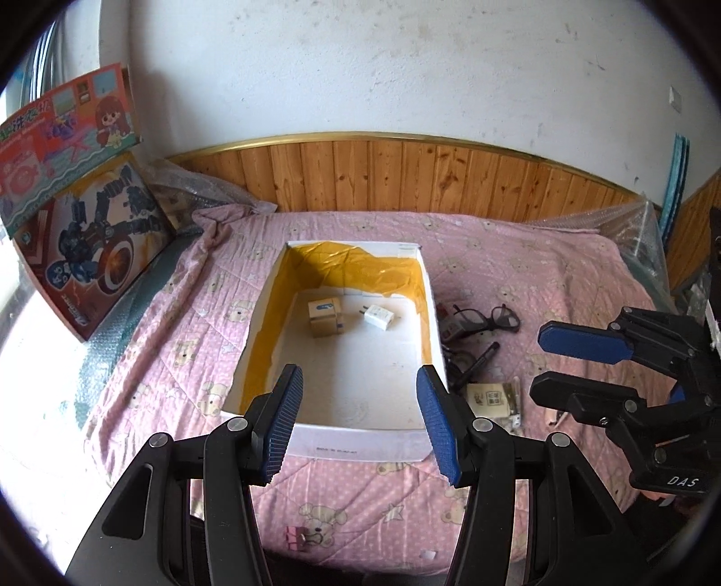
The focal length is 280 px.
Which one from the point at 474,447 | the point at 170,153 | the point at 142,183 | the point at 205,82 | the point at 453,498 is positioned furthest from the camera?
the point at 170,153

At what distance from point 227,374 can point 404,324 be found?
0.307 meters

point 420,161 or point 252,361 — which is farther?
point 420,161

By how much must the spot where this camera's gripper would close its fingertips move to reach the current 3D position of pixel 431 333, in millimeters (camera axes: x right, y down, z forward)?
(90, 8, 198)

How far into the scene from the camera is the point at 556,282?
1.760 ft

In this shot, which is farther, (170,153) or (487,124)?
(170,153)

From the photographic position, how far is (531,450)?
0.201 feet

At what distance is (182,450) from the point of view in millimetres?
61

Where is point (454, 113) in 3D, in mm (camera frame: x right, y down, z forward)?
(252, -475, 569)

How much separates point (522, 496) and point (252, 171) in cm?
94.2

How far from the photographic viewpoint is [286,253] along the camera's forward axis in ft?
1.476

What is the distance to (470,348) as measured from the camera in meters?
0.432

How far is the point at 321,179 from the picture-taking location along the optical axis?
728mm

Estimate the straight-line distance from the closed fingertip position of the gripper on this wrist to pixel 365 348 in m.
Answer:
0.312

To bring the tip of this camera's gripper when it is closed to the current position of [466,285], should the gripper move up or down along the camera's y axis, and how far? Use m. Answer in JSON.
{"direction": "up", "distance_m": 0.062}

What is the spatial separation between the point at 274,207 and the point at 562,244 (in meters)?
0.891

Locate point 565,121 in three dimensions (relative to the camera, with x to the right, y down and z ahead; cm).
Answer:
(59.8, -50.7, 50.4)

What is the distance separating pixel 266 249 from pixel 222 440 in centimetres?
62.6

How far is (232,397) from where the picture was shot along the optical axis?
261mm

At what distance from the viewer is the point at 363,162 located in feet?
2.257

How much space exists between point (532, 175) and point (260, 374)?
33.37 inches

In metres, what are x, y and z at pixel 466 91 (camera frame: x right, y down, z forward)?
(0.276, -0.523, 0.520)

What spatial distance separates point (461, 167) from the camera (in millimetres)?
667

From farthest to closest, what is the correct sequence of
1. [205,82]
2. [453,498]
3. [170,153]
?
[170,153] → [205,82] → [453,498]

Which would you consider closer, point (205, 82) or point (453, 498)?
point (453, 498)

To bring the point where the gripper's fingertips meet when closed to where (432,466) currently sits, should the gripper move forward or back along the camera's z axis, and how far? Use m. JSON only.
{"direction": "forward", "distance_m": 0.167}

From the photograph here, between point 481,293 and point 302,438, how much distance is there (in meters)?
0.439
